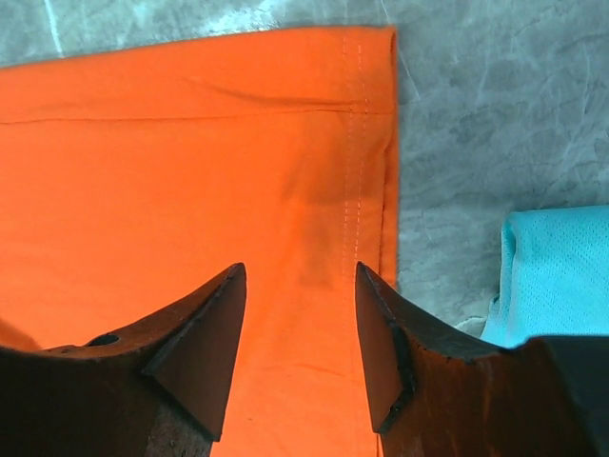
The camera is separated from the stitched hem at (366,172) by 16cm.
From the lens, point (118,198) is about 19cm away.
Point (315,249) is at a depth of 19cm.
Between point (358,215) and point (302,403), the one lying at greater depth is point (302,403).
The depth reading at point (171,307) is 10cm.
